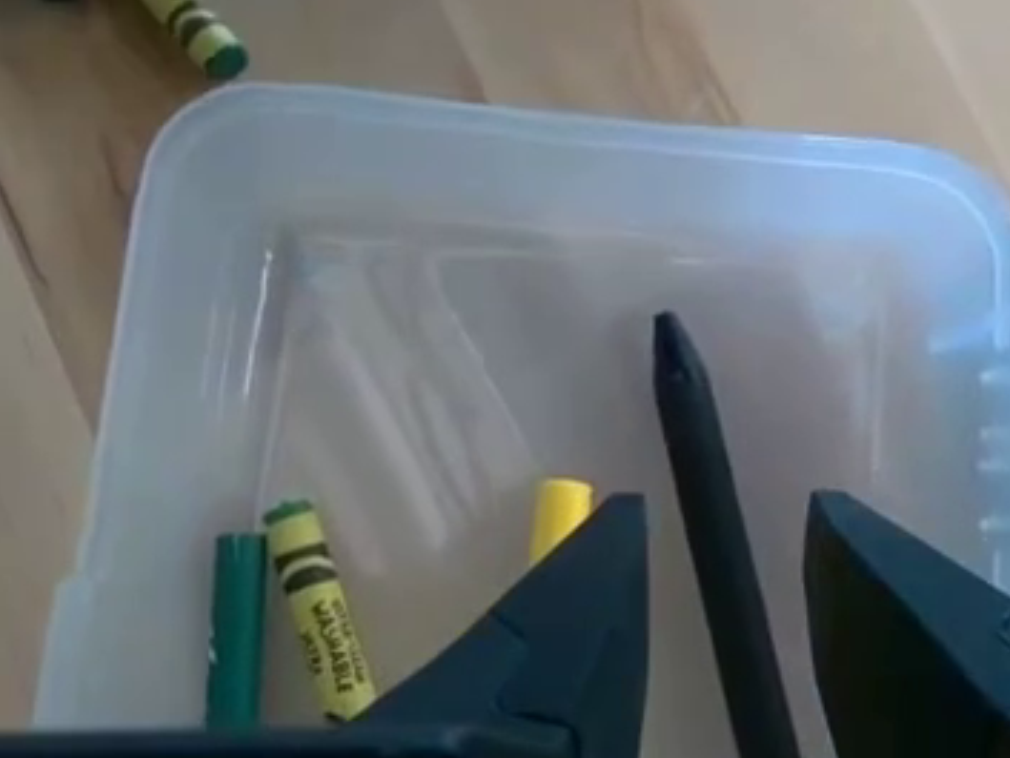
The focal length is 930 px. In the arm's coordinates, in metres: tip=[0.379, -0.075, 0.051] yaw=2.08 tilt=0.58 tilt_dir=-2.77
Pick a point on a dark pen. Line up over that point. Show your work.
Dark pen: at (693, 467)
Going straight down, the gripper lands at: (662, 541)
Offset right in the picture ≈ 0.006 m
Offset up in the picture ≈ 0.013 m
Picture right, in the arm's axes = (cos(yaw), sin(yaw)) = (cos(2.08), sin(2.08)) = (-0.487, 0.873)
Picture up, in the arm's axes = (-sin(yaw), cos(yaw)) = (-0.873, -0.487)
Move = offset right · picture right + offset up · picture up = 0.006 · (-0.487, 0.873) + 0.013 · (-0.873, -0.487) = (-0.014, -0.001) m
Target = tip + move = (0.379, -0.075) + (-0.014, -0.001) = (0.365, -0.076) m
Distance to move = √((-0.014)² + (-0.001)²) = 0.014 m
Already lined up (within 0.02 m)? 0.014 < 0.02, so yes
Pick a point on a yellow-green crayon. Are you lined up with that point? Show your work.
Yellow-green crayon: at (313, 602)
Going straight down, the gripper lands at: (662, 541)
Offset right in the picture ≈ -0.058 m
Offset up in the picture ≈ -0.010 m
Picture right, in the arm's axes = (cos(yaw), sin(yaw)) = (cos(2.08), sin(2.08)) = (-0.487, 0.873)
Picture up, in the arm's axes = (-sin(yaw), cos(yaw)) = (-0.873, -0.487)
Move = offset right · picture right + offset up · picture up = -0.058 · (-0.487, 0.873) + (-0.010) · (-0.873, -0.487) = (0.037, -0.046) m
Target = tip + move = (0.379, -0.075) + (0.037, -0.046) = (0.416, -0.121) m
Distance to move = √(0.037² + (-0.046)²) = 0.059 m
Lined up (within 0.02 m)? 0.059 ≥ 0.02, so no
